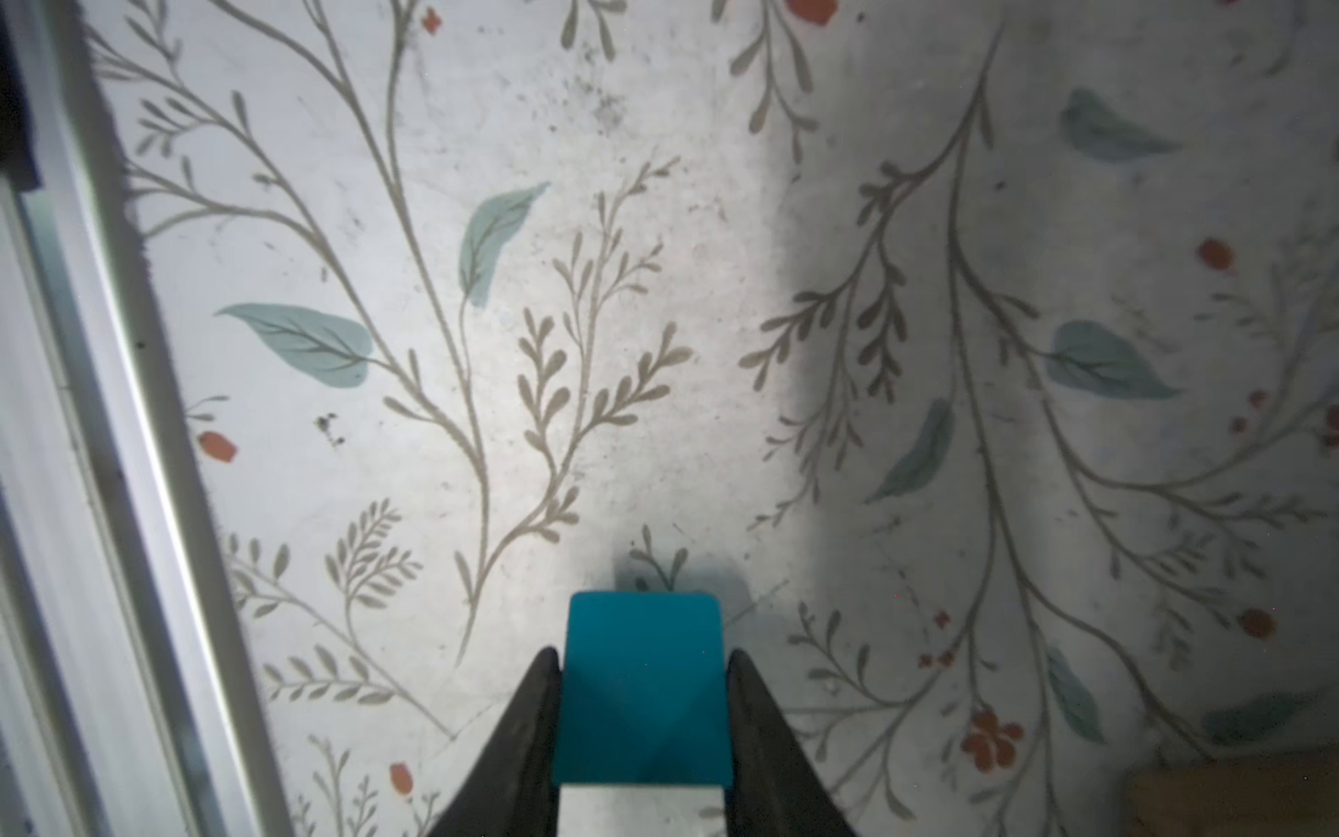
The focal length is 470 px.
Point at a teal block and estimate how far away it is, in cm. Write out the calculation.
Location: (644, 713)
Endpoints: (561, 687), (725, 691)
Size in the image = √((725 - 561)² + (691 - 687)²) = 164 px
True size ≈ 3.0 cm
Depth = focal length × true size / size in the image = 470 × 3.0 / 164 = 8.6 cm
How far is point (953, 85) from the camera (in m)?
0.097
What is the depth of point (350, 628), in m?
0.114
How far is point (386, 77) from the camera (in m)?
0.098
